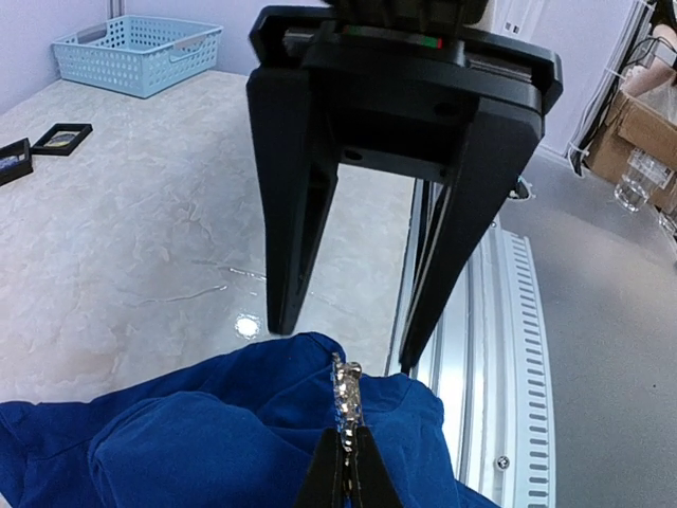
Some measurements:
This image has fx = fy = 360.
sensor-to-surface at (117,189) distance ... 352 millimetres.
the surface at (131,452) distance to camera ... 98 millimetres.
measured depth of the surface at (163,127) ... 452 millimetres.
the surface at (131,452) → the surface at (123,170) length ... 368 millimetres.
range to the surface at (123,170) ... 375 millimetres.
camera-to-surface at (384,179) distance ... 443 millimetres.
